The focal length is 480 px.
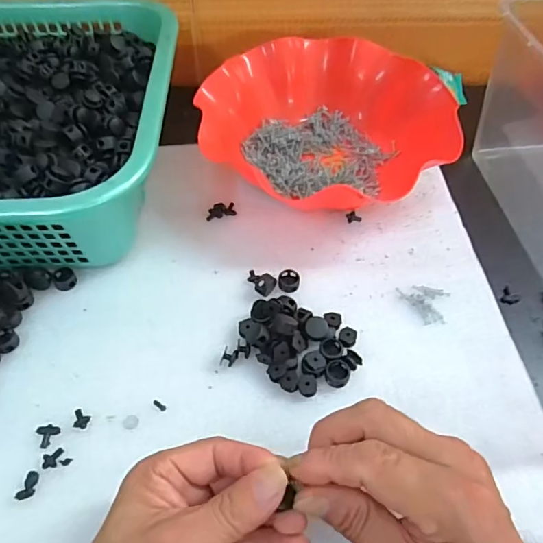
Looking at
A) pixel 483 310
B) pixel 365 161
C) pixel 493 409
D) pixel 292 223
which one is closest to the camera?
pixel 493 409

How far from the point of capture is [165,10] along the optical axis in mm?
449

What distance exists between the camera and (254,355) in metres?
0.345

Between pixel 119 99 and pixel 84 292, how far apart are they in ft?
0.530

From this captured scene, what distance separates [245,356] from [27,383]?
0.153 m

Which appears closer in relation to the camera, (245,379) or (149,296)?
(245,379)

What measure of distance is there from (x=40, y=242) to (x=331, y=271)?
0.224 meters

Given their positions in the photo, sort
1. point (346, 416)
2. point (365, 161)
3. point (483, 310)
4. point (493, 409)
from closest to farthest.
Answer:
point (346, 416)
point (493, 409)
point (483, 310)
point (365, 161)

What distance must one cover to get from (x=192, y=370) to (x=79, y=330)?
0.094m

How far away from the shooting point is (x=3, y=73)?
44.1 cm

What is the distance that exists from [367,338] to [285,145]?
216mm

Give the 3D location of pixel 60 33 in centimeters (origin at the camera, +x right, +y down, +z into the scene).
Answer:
(-21.5, -24.3, 48.8)

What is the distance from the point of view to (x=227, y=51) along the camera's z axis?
550mm

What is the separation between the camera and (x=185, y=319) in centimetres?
36.9

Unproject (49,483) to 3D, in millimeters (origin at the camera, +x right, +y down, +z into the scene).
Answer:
(-138, 131, 297)

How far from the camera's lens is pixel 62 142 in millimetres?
370

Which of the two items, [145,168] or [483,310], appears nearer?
[145,168]

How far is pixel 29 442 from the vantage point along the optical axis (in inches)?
12.17

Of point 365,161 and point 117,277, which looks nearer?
point 117,277

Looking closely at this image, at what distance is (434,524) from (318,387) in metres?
0.144

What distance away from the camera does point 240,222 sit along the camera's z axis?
425 mm

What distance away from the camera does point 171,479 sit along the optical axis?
9.64 inches

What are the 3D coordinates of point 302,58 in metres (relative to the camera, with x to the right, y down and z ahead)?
(0.031, -0.218, 0.492)
